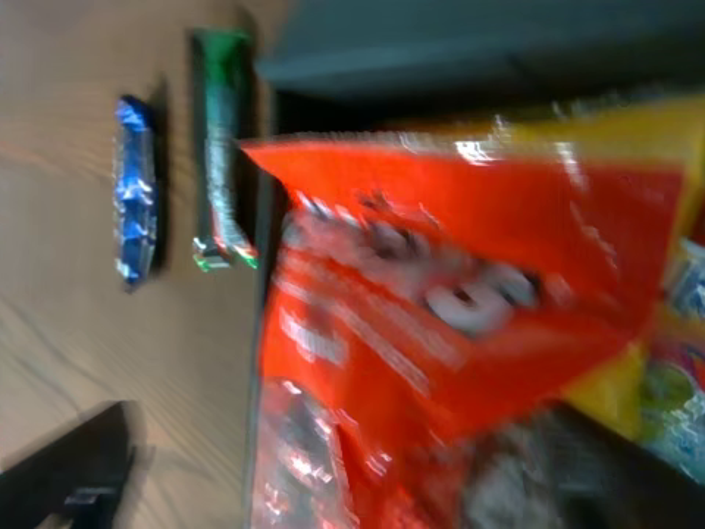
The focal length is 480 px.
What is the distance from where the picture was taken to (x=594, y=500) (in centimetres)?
7.6

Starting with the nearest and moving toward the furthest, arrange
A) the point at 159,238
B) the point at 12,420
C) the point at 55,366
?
the point at 159,238, the point at 55,366, the point at 12,420

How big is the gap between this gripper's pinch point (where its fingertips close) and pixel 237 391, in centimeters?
22.3

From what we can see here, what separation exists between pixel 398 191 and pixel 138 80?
326 mm

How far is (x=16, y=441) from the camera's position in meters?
0.617

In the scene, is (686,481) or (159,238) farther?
(159,238)

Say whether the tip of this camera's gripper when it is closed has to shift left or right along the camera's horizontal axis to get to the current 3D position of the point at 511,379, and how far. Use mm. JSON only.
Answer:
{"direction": "right", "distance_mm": 35}

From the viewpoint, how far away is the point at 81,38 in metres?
0.420

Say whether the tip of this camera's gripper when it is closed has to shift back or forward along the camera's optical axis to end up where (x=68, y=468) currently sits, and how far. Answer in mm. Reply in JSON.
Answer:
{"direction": "back", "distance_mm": 21}

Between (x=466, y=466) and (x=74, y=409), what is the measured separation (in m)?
0.506

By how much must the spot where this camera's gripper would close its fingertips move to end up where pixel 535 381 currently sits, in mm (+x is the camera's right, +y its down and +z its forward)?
(40, -12, -2)

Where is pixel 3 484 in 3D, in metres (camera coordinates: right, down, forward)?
(-0.048, 0.030, 0.062)

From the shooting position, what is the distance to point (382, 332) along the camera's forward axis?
0.108 m

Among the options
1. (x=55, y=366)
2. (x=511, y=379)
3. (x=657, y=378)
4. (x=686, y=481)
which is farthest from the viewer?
(x=55, y=366)

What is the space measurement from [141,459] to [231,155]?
28.0 cm

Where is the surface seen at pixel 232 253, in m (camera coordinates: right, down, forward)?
(-0.070, -0.007, 0.277)

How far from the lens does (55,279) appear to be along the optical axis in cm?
49.2

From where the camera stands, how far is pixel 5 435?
651 millimetres

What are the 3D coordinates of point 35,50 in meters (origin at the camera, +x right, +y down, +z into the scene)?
(-0.342, -0.231, 0.493)

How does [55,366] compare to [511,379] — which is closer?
[511,379]

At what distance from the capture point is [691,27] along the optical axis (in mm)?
87

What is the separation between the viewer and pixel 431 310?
104 millimetres

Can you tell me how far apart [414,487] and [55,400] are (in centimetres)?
54.9

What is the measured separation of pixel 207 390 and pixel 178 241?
0.106 metres

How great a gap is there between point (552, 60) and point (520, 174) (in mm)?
31

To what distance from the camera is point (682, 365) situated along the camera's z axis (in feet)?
0.409
